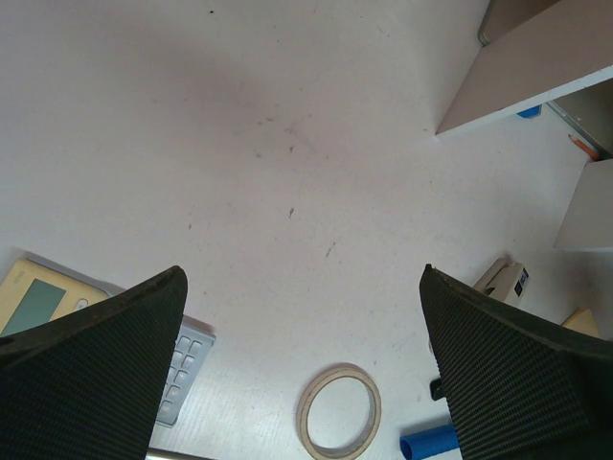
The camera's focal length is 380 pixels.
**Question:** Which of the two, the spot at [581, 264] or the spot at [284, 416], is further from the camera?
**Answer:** spot at [581, 264]

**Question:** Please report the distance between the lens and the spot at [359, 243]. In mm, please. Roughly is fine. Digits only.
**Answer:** 399

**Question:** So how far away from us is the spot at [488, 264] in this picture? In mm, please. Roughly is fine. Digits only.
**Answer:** 469

